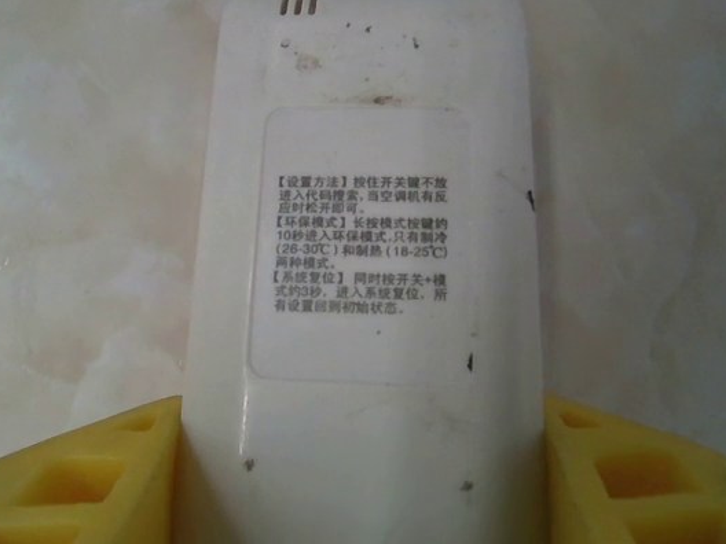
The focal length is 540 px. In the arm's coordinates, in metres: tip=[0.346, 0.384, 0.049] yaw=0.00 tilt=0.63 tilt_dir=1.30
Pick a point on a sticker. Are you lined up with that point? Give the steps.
Sticker: pixel (366, 252)
Going straight down, the gripper lands at: (340, 427)
Offset right in the picture ≈ 0.001 m
Offset up in the picture ≈ 0.028 m
Picture right, in the arm's axes = (cos(yaw), sin(yaw)) = (cos(0.00), sin(0.00)) = (1.000, 0.000)
Picture up, in the arm's axes = (-sin(yaw), cos(yaw)) = (0.000, 1.000)
Move = offset right · picture right + offset up · picture up = 0.001 · (1.000, 0.000) + 0.028 · (0.000, 1.000) = (0.001, 0.028) m
Goal = tip + move = (0.346, 0.384) + (0.001, 0.028) = (0.347, 0.412) m
Distance to move = √(0.001² + 0.028²) = 0.028 m
Lined up (within 0.02 m)? 0.028 ≥ 0.02, so no
